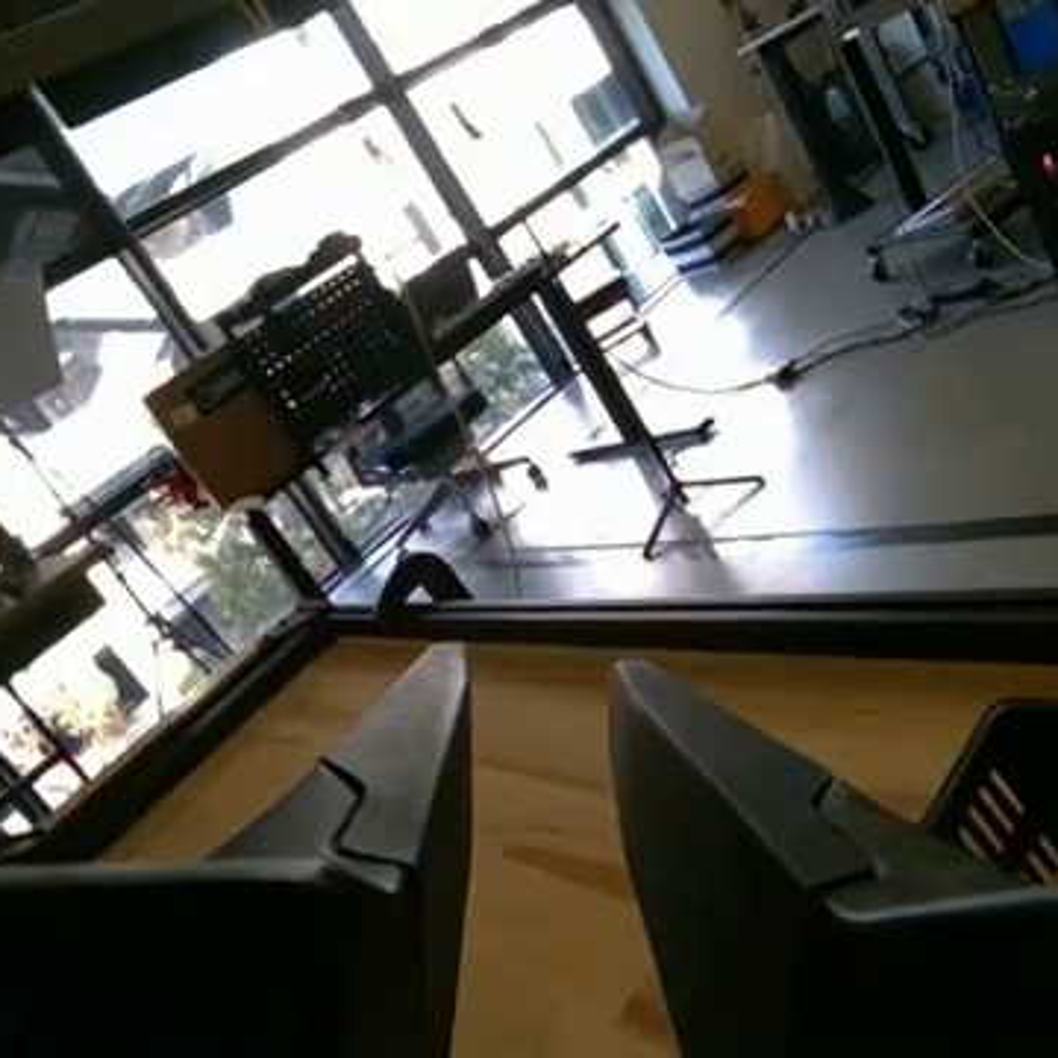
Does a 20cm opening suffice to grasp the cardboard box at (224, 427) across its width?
no
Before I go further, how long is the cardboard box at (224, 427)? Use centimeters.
39cm
